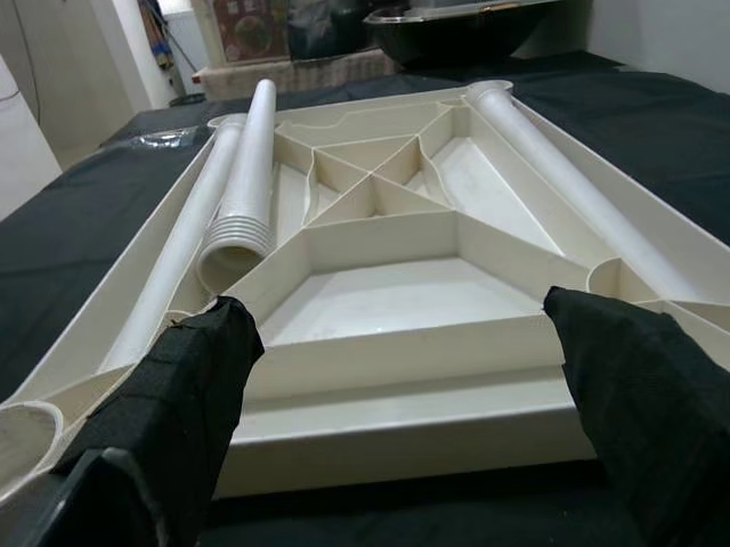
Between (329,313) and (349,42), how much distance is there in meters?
0.928

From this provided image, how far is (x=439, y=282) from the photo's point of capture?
0.948ft

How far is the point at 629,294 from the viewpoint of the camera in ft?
0.779

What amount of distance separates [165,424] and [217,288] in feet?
0.717

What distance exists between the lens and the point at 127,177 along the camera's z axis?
0.522 meters

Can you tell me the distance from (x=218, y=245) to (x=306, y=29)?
2.978 feet

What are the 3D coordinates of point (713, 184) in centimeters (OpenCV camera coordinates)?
(26.6, -6.7, 35.4)

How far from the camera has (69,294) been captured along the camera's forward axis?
322mm

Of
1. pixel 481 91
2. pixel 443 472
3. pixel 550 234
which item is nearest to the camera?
pixel 443 472

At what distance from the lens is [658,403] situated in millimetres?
68

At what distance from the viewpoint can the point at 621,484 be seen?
0.077 metres

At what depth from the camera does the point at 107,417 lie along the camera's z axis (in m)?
0.061

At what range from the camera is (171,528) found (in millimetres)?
65

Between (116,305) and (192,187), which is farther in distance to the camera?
(192,187)

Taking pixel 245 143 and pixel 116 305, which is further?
pixel 245 143

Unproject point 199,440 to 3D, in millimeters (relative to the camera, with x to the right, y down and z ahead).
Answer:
(-27, 27, 73)

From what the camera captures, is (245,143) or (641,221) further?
(245,143)

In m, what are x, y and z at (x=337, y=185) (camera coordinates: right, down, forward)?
(-0.028, -0.075, 0.404)

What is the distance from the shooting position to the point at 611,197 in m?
0.306

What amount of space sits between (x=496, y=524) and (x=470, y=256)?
176 mm

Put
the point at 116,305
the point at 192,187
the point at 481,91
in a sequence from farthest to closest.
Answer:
the point at 481,91, the point at 192,187, the point at 116,305

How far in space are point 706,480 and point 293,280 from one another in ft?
0.807

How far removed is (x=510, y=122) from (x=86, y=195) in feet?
1.450
